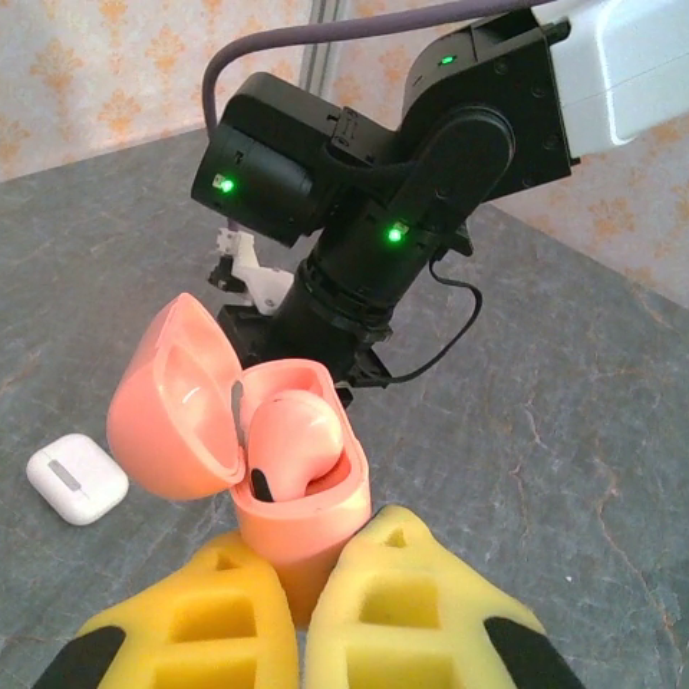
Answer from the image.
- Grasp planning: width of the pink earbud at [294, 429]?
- Around 1.4 centimetres.
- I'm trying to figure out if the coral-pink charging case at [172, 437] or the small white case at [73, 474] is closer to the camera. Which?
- The coral-pink charging case.
